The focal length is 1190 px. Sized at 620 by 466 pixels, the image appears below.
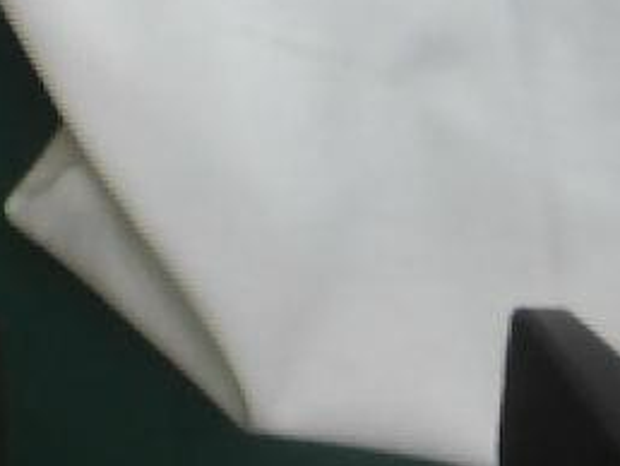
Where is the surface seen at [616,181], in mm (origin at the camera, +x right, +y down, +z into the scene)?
(59, -10, 235)

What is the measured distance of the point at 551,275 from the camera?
23.5 centimetres

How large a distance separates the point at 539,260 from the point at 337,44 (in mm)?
57

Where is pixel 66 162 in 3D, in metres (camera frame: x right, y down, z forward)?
(-0.047, -0.014, 0.228)

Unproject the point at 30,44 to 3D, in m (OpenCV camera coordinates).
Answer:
(-0.053, -0.035, 0.219)

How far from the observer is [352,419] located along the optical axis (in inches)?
9.35

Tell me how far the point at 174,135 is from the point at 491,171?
6.2 centimetres

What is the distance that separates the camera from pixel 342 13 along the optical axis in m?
0.23

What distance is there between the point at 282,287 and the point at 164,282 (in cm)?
2.2

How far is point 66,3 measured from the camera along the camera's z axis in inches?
8.62

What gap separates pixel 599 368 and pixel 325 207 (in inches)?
5.09

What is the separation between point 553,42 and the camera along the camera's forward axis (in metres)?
0.23

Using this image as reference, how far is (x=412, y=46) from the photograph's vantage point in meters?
0.23

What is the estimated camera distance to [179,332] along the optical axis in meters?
0.23

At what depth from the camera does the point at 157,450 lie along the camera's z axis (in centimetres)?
24.1

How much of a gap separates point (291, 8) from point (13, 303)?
7.9 centimetres

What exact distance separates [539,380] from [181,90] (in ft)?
0.43

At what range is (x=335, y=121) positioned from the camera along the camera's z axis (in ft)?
0.76
